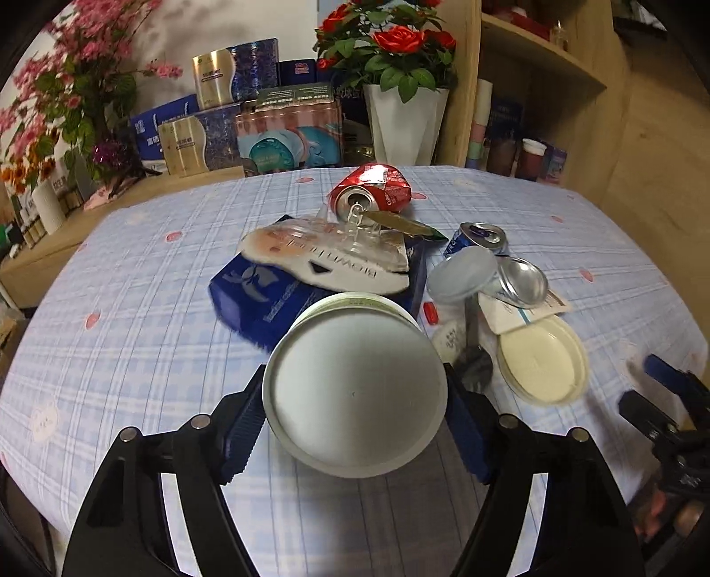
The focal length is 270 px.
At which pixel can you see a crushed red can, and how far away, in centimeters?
(372, 189), 27.0 centimeters

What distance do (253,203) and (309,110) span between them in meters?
0.203

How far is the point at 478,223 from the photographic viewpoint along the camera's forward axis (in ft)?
0.896

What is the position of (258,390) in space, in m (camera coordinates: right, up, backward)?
(-0.036, -0.036, -0.094)

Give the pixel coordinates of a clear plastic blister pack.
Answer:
[328,253]

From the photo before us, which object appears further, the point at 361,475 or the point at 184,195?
the point at 184,195

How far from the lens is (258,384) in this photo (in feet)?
0.319

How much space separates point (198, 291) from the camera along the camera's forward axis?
0.776 feet

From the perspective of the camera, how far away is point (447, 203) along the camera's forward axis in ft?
1.206

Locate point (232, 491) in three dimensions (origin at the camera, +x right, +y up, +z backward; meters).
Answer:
(-0.072, -0.117, -0.119)

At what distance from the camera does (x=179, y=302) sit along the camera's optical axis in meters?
0.227

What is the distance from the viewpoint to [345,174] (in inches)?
17.17

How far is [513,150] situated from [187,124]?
803mm

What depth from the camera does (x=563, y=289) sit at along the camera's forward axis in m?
0.244

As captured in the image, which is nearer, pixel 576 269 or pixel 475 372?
pixel 475 372

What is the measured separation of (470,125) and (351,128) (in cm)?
33.4

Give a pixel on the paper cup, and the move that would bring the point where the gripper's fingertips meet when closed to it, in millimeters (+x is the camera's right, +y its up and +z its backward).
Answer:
[355, 391], offset (1, -1, 33)

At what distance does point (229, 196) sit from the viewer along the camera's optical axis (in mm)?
389

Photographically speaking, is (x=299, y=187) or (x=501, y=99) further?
(x=501, y=99)

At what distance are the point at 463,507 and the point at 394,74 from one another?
0.521 metres

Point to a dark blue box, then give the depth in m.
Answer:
(275, 302), 0.197 m
